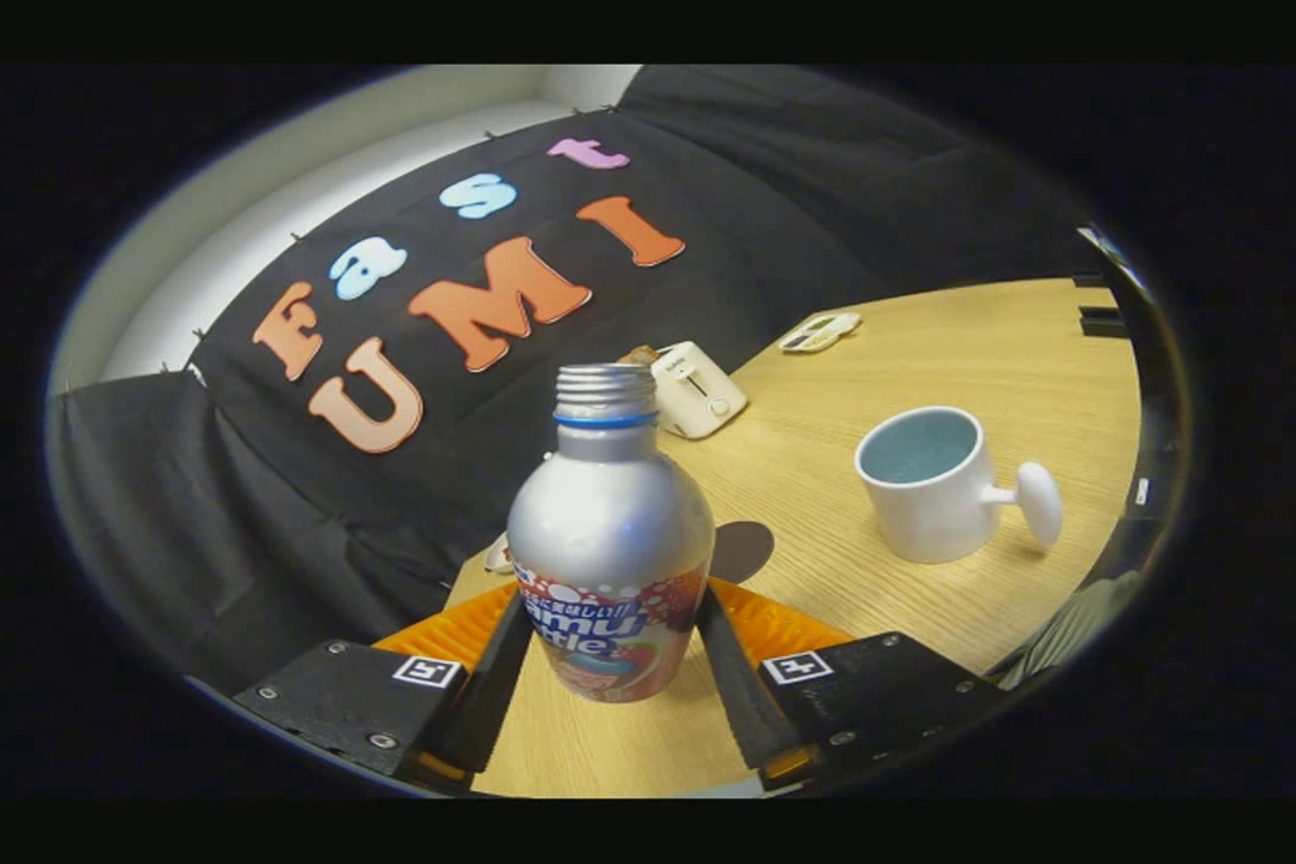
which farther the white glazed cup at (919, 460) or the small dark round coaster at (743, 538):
the small dark round coaster
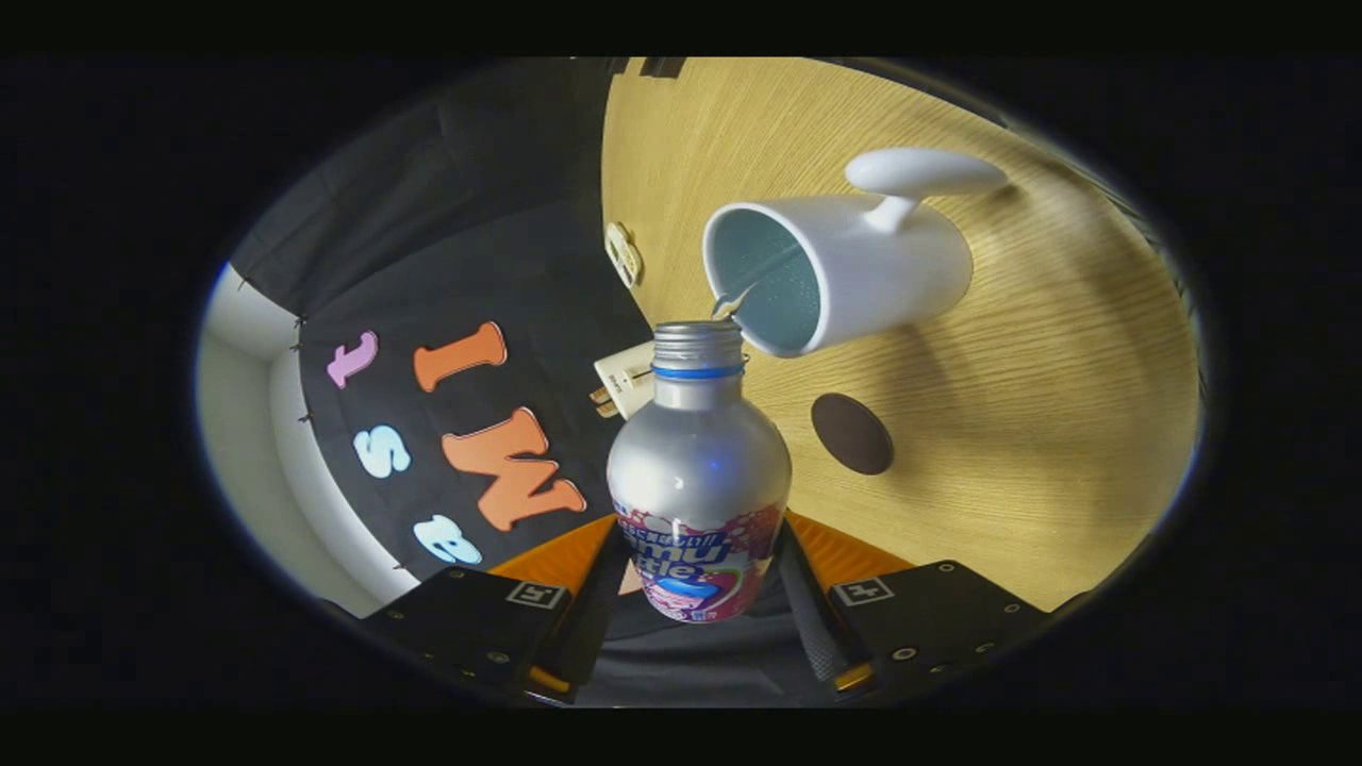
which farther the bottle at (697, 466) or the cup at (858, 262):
the bottle
